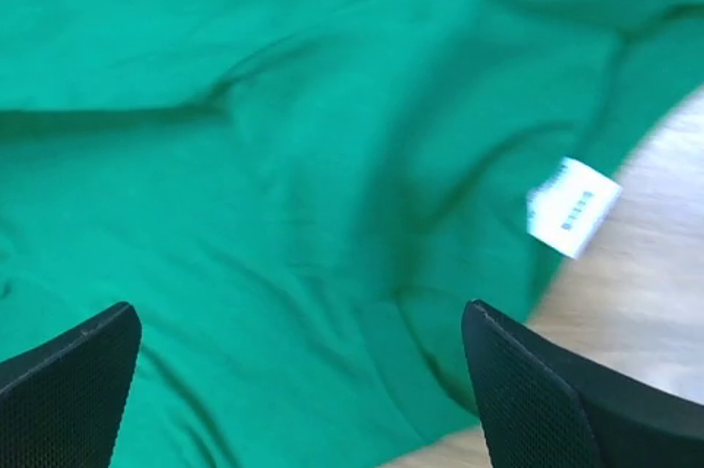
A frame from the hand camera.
The white label is approximately 24 millimeters in width.
Between the white label and the green cloth, the nearer to the camera turns out to be the white label.
As the crow flies, the green cloth located at column 272, row 122 to the white label located at column 568, row 206 is 120 millimeters.
